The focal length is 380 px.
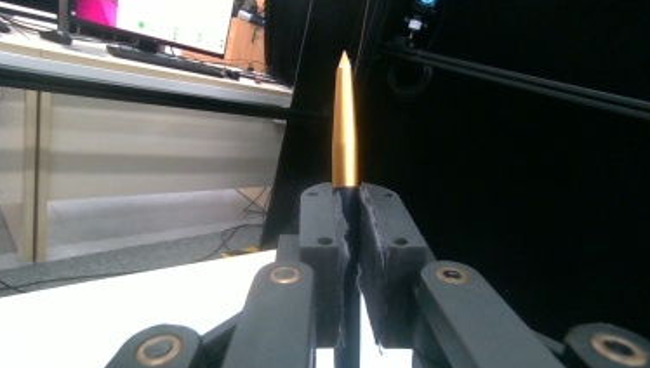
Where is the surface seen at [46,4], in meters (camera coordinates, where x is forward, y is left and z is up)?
(1.383, 1.049, 0.676)

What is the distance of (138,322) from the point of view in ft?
1.148

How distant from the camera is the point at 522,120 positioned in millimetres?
1126

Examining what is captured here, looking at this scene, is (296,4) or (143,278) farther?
(296,4)

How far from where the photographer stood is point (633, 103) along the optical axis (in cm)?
93.6

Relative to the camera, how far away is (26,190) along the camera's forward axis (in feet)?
3.910

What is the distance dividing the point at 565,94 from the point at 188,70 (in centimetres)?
130.7

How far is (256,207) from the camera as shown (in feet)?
7.082

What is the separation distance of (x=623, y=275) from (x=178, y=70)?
1.570 meters

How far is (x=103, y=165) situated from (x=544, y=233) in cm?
146.9

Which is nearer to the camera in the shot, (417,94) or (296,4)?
(417,94)

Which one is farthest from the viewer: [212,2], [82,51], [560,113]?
[212,2]

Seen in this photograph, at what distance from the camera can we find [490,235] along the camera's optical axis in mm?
1179

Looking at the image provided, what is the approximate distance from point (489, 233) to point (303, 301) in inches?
48.94

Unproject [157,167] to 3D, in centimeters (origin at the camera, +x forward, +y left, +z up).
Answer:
(149.8, 67.9, 6.7)

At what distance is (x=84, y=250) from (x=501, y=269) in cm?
154.5

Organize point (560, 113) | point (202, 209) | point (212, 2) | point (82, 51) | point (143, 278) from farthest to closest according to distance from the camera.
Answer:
point (202, 209) → point (212, 2) → point (82, 51) → point (560, 113) → point (143, 278)

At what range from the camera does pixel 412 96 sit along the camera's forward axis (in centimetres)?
140.0

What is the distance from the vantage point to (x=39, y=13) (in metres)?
1.336

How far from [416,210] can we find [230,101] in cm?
74.5

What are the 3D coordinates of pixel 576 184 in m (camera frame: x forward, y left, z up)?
(1.025, -0.670, -0.003)

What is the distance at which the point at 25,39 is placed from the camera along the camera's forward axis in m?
1.117
